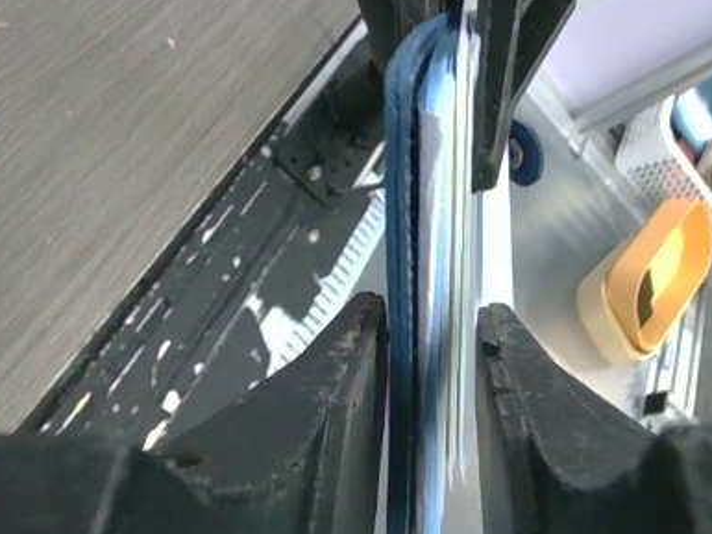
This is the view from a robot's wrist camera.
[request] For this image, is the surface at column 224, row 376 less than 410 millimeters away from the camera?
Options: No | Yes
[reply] No
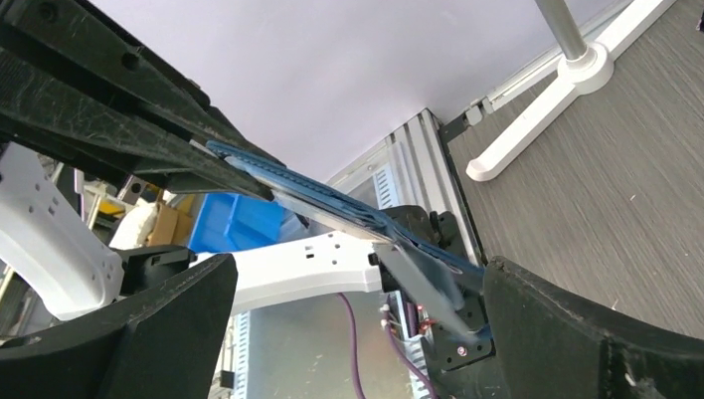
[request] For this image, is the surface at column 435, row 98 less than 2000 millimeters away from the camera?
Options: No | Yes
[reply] Yes
